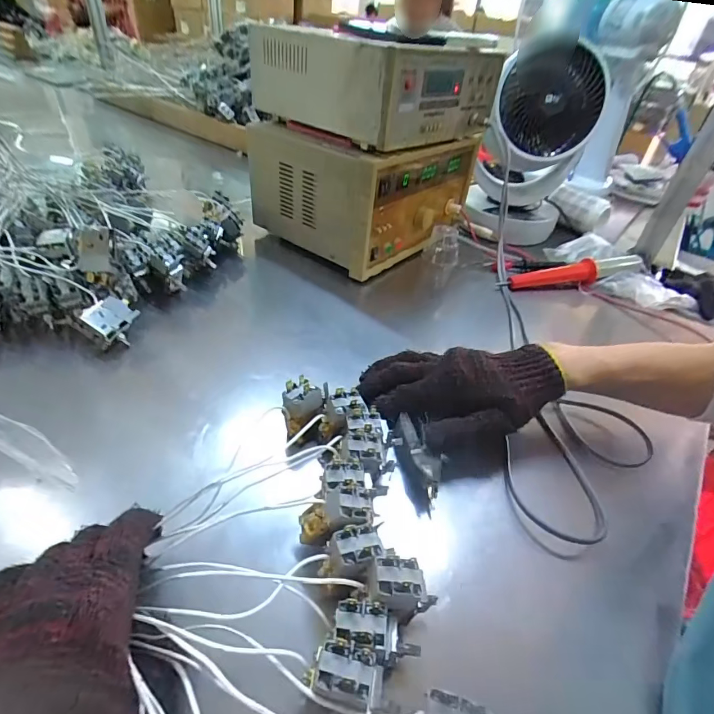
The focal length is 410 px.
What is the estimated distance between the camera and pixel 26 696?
0.186 m

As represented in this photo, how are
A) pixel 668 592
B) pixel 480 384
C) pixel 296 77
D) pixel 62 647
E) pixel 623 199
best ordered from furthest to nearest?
pixel 623 199
pixel 296 77
pixel 668 592
pixel 480 384
pixel 62 647

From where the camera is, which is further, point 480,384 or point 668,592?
point 668,592

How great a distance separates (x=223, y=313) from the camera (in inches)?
21.43

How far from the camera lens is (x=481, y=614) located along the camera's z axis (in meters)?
0.461

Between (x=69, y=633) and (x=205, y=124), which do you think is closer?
(x=69, y=633)

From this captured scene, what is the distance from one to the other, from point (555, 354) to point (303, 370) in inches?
10.20

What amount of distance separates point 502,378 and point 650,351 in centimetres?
15.8

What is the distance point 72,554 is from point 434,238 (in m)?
0.664

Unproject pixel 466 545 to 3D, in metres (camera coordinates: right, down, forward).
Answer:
(0.130, 0.223, 0.487)

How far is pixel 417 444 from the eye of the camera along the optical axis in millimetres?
364

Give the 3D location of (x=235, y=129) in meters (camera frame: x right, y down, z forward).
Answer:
(-0.312, -0.586, 1.059)

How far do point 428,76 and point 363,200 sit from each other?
0.173m

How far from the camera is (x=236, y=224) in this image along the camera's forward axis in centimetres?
65.2

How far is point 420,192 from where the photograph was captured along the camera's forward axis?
0.665 m

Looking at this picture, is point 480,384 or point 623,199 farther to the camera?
point 623,199

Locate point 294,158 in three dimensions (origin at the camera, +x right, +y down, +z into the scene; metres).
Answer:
(-0.090, -0.285, 0.590)

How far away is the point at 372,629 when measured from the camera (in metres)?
0.233

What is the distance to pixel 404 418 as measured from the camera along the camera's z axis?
0.383m

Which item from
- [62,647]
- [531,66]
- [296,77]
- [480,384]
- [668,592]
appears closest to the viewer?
[62,647]

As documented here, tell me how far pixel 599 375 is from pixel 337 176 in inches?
16.08

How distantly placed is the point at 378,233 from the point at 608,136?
75.8 cm

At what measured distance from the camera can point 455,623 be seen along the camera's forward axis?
0.459 metres
